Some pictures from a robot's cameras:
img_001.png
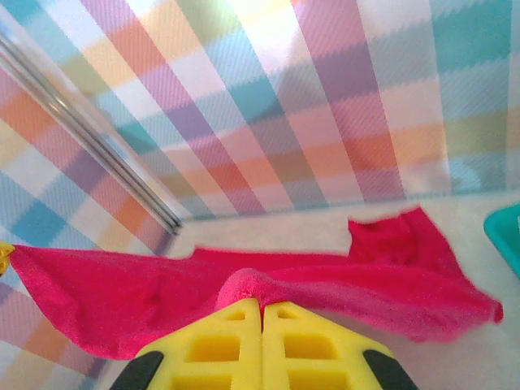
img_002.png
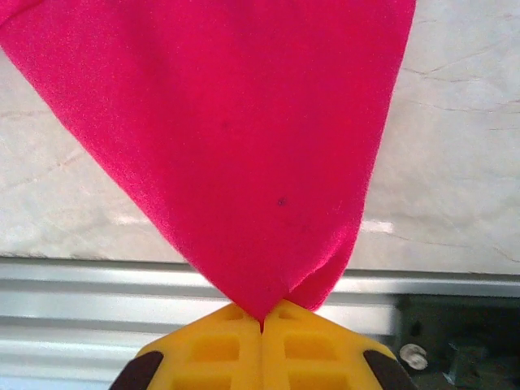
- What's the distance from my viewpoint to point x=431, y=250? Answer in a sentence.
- I'd estimate 18.9 centimeters.
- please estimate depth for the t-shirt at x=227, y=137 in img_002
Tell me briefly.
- About 17.4 centimeters from the camera.
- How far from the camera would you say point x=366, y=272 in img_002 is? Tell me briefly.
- Close to 19.7 centimeters.
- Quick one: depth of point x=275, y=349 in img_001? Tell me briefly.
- Estimated at 6.4 centimeters.
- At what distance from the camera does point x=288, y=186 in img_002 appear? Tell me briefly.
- Depth: 17.8 centimeters.
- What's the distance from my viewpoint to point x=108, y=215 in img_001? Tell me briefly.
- 85.8 centimeters, roughly.
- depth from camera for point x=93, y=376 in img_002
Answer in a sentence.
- I'd say 23.2 centimeters.
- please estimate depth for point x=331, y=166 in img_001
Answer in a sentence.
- Point x=331, y=166 in img_001 sits about 68.5 centimeters away.
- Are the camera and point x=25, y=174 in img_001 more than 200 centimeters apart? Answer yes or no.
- no
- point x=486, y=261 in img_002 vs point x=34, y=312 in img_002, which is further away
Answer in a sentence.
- Point x=34, y=312 in img_002 lies farther out.
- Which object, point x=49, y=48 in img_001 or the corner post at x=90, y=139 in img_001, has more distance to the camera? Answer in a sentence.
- The farther one is the corner post at x=90, y=139 in img_001.
